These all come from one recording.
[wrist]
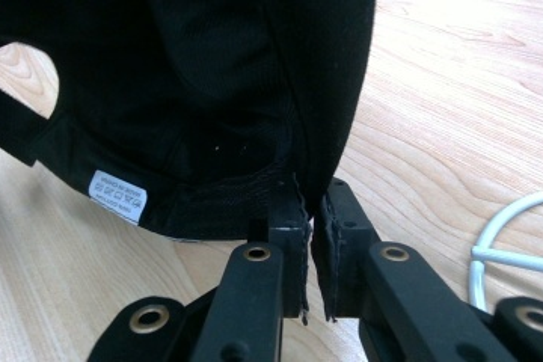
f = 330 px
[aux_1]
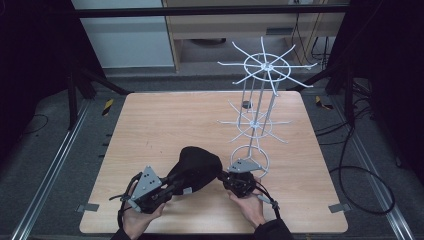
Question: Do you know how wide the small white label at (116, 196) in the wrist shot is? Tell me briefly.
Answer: The small white label at (116, 196) in the wrist shot measures 0.016 m across.

